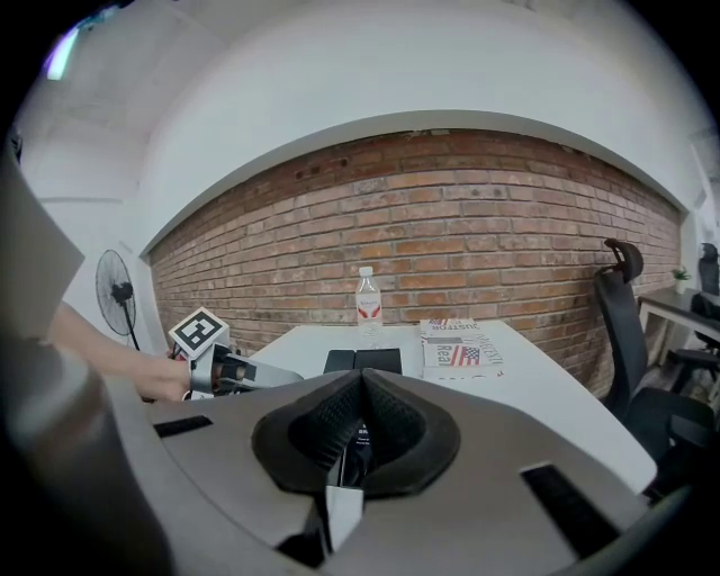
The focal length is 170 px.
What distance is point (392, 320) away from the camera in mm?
614

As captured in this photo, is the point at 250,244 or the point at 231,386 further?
the point at 250,244

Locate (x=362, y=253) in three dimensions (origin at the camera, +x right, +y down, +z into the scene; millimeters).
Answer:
(5, -117, 601)

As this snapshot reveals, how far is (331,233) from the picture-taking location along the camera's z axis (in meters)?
0.617

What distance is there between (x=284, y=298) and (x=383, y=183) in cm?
61.5

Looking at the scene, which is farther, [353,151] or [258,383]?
[353,151]

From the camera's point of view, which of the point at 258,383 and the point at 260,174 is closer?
the point at 258,383

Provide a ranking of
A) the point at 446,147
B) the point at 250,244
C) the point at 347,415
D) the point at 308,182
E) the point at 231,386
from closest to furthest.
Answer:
the point at 347,415 < the point at 231,386 < the point at 446,147 < the point at 308,182 < the point at 250,244

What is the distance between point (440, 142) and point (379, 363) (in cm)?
71.7

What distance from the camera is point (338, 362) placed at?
0.262 m

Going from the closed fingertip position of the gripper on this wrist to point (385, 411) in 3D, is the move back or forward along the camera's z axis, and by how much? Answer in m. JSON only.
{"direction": "back", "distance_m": 0.028}

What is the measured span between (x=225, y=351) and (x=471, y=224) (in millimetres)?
697

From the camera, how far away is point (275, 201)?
0.654 meters

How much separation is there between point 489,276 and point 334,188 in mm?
644

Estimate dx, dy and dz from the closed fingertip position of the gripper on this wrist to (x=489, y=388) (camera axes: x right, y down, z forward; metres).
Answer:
(0.249, 0.139, 0.140)

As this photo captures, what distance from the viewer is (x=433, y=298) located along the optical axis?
566mm

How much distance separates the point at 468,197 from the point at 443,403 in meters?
0.639

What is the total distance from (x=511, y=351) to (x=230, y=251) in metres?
1.212

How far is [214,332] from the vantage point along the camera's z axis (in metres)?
0.180

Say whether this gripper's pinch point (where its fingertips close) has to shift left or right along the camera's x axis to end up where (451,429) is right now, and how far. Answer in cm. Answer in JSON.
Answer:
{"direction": "right", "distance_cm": 3.9}

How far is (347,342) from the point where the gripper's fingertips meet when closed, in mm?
440

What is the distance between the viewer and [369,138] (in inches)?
20.53

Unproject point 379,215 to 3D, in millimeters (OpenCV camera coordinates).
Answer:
(64, -248, 566)

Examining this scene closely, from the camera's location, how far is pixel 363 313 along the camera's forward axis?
40.7 cm

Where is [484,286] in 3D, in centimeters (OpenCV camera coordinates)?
(42.6, 0.0, 51.6)

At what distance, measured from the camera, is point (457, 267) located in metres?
0.531

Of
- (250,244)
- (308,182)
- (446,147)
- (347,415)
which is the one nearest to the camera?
(347,415)
